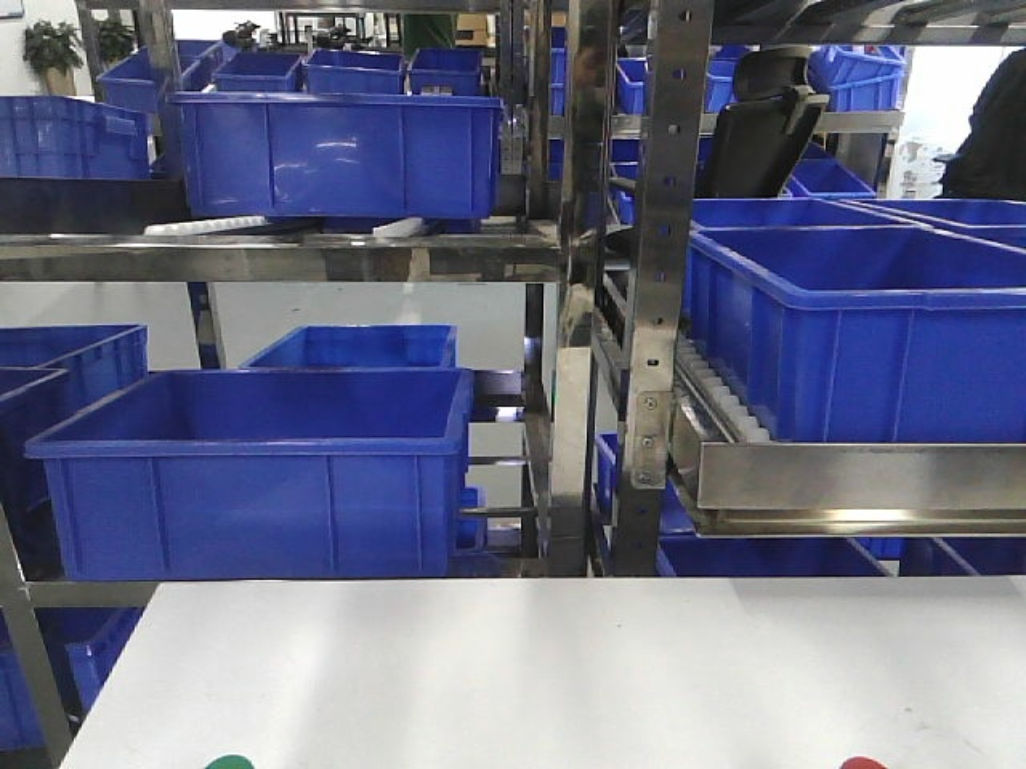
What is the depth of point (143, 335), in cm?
161.1
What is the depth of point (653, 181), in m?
0.774
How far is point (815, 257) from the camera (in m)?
1.164
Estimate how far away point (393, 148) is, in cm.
114.1
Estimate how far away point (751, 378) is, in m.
0.884
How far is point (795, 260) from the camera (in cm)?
116.9
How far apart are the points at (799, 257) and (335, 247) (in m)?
0.714
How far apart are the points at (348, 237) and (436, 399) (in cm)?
44.2
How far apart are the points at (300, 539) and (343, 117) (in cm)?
60.7
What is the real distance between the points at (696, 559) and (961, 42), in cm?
104.8
